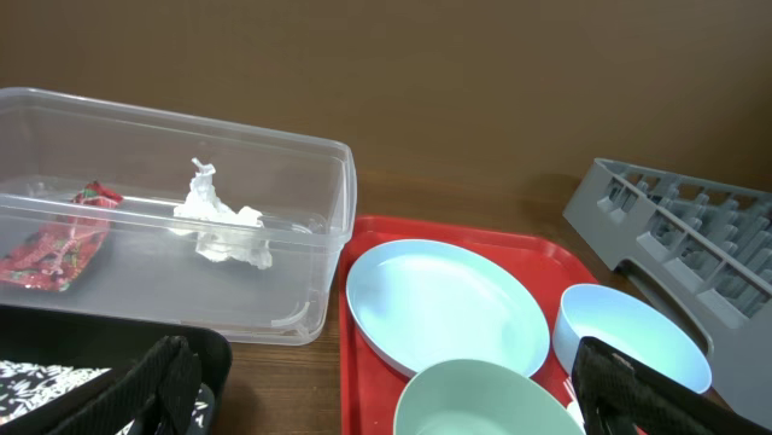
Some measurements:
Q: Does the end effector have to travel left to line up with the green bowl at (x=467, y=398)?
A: Nope.
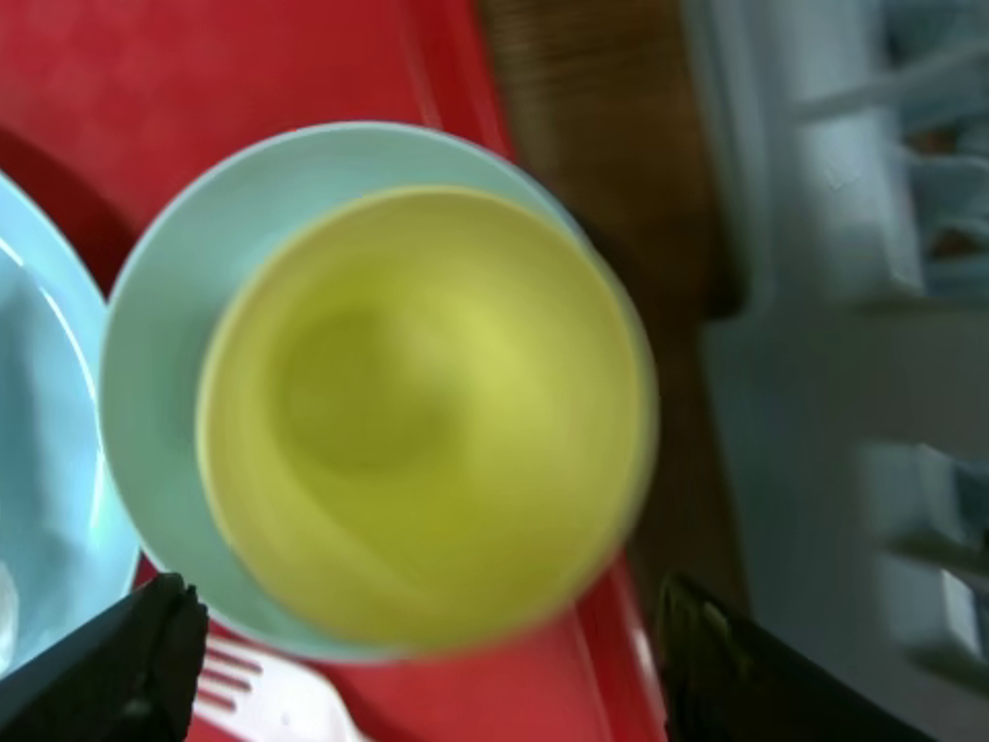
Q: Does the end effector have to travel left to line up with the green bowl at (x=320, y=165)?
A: Yep.
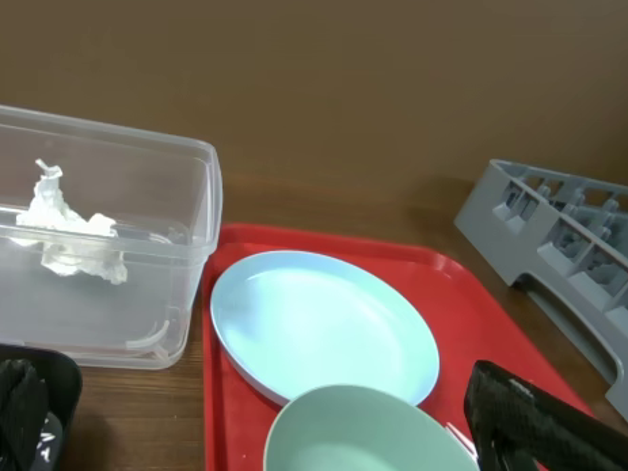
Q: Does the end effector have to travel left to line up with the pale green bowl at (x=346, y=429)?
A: Nope.
